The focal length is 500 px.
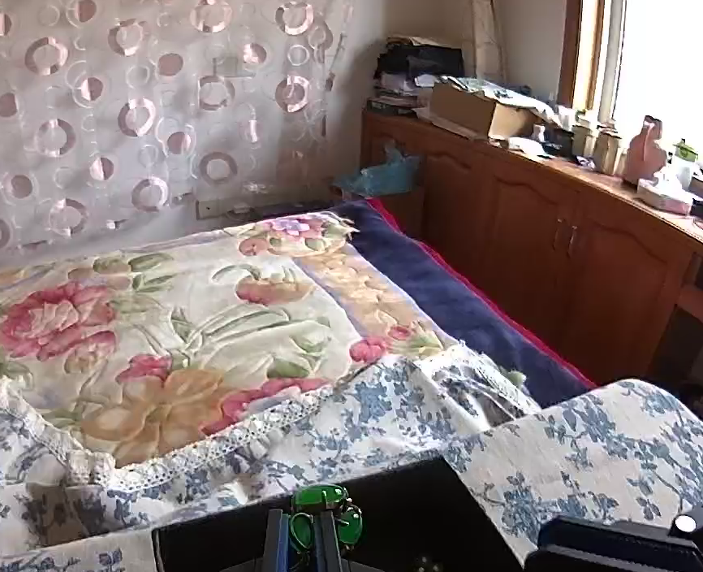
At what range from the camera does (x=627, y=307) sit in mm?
1254

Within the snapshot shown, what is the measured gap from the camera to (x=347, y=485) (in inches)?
7.40

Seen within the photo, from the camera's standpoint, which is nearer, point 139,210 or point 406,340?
point 406,340

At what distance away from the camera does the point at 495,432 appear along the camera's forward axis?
304mm

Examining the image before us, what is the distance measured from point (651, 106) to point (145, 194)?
1.983 metres

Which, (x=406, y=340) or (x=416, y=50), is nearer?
(x=406, y=340)

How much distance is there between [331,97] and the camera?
207.4 centimetres

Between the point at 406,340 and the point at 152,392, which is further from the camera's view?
the point at 406,340

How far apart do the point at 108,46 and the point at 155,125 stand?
14.93 inches

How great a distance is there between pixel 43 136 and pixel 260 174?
894 millimetres

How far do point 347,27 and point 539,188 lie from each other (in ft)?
3.612

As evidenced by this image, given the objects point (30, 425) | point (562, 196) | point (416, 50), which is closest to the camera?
point (30, 425)

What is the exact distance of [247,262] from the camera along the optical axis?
1.162 m

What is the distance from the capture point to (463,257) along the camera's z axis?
1812mm

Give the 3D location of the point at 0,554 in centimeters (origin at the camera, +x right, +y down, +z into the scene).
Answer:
(-38.1, 27.0, 38.2)

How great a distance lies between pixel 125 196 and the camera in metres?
1.812

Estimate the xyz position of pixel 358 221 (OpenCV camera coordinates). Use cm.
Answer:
(2.1, -18.3, 140.7)

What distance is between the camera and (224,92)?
1837 mm

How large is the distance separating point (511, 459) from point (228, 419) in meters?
0.481

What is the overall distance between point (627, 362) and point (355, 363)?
89.7 centimetres

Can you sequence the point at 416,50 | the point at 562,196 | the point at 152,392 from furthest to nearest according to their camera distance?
the point at 416,50 > the point at 562,196 > the point at 152,392

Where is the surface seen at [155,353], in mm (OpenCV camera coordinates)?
(-340, 110, 817)

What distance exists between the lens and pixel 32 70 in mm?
1412
